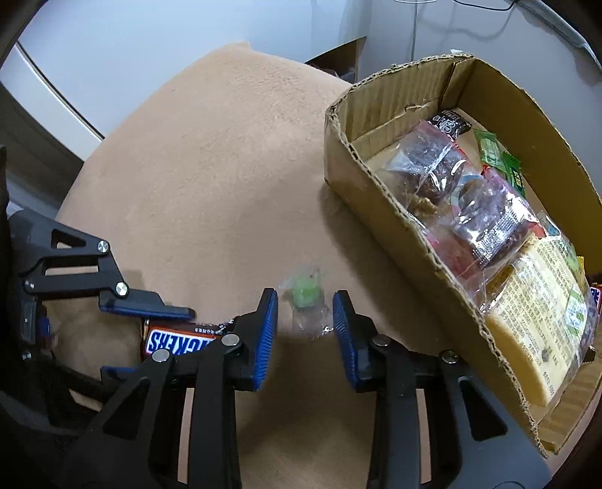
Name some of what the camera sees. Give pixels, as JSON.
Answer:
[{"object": "clear wrapper", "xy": [307, 301]}]

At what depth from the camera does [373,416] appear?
0.322 feet

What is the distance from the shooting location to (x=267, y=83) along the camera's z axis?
182 millimetres

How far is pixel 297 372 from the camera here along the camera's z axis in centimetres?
11.1

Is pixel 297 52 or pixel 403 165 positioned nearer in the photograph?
pixel 403 165

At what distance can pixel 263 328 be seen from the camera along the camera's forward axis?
8.6cm

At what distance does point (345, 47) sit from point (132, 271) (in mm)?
683

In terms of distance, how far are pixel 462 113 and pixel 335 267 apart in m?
0.18

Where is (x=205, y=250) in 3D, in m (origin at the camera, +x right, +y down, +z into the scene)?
(-0.061, 0.008, 0.137)

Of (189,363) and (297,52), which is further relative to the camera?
(297,52)

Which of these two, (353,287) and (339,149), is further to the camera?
(353,287)

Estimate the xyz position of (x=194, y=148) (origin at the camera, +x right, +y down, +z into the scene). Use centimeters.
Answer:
(-8.8, -7.3, 16.5)

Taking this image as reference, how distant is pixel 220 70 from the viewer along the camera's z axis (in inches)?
7.97

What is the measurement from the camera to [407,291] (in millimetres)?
118

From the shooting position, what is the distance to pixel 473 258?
0.253 feet

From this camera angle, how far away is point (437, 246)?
8.8 cm

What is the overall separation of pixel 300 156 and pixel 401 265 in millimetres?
96

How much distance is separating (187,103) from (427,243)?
245mm
